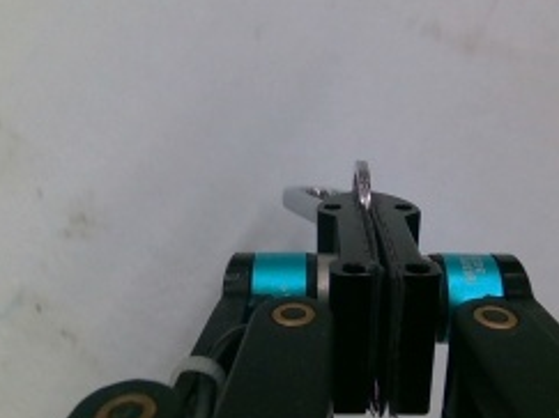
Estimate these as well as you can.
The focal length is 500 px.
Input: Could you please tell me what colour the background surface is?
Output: Whitish grey
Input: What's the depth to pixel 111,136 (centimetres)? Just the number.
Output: 20
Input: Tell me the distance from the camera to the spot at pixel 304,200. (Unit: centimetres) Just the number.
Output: 19
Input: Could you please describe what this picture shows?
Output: A black robotic gripper with bright blue cylindrical parts has its jaws closed on a shiny silver metal object above a plain pale surface with a few faint smudges.
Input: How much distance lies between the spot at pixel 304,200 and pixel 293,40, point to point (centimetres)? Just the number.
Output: 7
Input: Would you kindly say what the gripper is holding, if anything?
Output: A shiny silver metal object
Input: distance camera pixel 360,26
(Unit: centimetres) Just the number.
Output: 21
